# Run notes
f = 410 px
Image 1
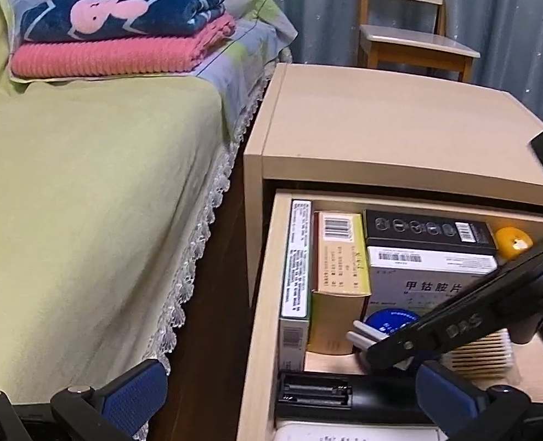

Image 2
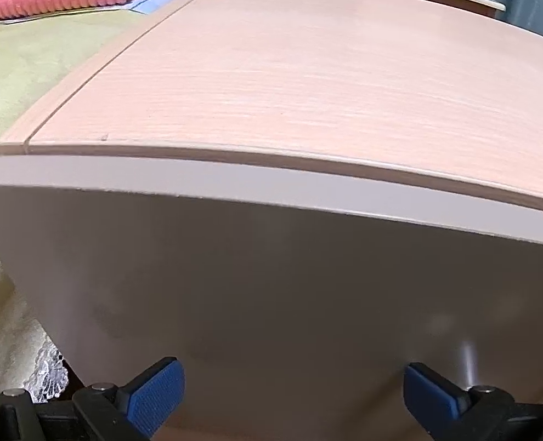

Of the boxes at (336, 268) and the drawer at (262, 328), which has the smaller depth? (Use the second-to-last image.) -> The drawer.
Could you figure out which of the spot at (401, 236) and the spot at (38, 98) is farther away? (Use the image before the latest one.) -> The spot at (38, 98).
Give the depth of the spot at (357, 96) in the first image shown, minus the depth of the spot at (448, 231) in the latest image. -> 41.8 centimeters.
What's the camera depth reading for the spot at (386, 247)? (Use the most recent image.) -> 10.0 centimeters.
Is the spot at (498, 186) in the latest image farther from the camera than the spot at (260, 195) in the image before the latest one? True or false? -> False.
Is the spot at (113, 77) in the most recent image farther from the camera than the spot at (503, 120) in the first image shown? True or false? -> False.
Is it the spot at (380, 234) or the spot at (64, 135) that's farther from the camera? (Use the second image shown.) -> The spot at (64, 135).
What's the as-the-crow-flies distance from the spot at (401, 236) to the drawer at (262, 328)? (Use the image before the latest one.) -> 15.9 centimeters.
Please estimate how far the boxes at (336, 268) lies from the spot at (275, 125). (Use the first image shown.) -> 17.6 centimeters.
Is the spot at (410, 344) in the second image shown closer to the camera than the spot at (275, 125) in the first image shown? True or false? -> True.
